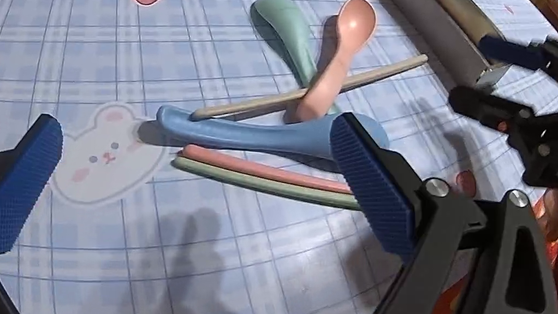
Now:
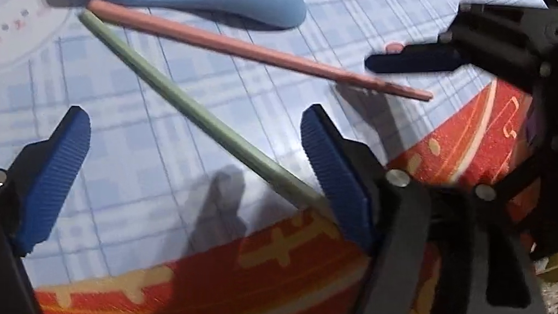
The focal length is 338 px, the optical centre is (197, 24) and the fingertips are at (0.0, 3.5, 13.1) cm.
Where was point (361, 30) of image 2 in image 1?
[436, 162]
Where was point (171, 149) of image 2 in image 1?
[260, 293]
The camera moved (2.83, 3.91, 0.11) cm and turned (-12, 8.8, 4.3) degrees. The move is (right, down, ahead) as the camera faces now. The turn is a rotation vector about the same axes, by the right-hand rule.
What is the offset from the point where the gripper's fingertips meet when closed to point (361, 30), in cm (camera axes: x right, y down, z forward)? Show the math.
In image 1: (436, 162)
Lens distortion: too large to triangulate
Depth: about 21.5 cm
Right of the camera: about 11.4 cm
Down from the camera: about 0.4 cm
From the fingertips = (right, down, depth) - fingertips = (11.4, 0.4, 21.5) - (0.0, 3.5, 13.1) = (11.4, -3.1, 8.4) cm
Would closing now pinch that exact spot? no
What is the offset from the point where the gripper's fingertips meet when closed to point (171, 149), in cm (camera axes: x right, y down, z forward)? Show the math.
In image 1: (260, 293)
Lens distortion: too large to triangulate
Depth: about 14.0 cm
Right of the camera: about -1.1 cm
Down from the camera: about 5.4 cm
From the fingertips = (right, down, depth) - fingertips = (-1.1, 5.4, 14.0) - (0.0, 3.5, 13.1) = (-1.1, 1.9, 0.9) cm
Would closing now pinch that exact spot? no
